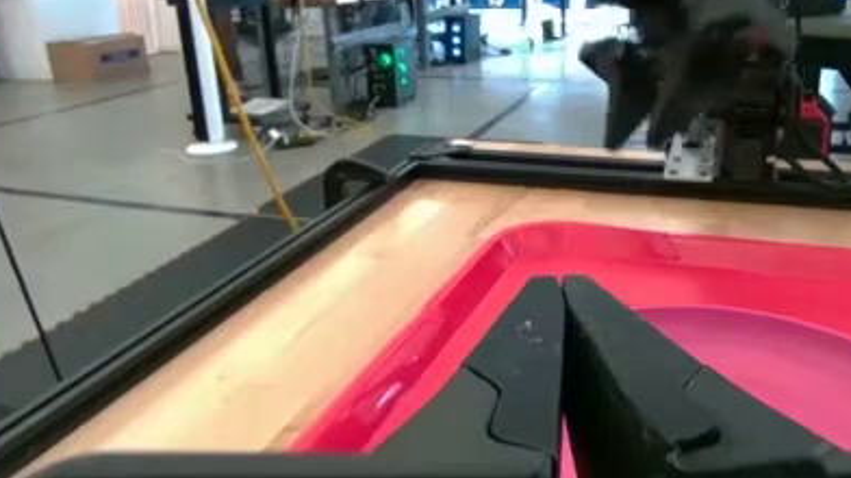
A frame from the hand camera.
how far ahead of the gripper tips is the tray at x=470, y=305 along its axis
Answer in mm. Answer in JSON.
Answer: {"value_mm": 355}
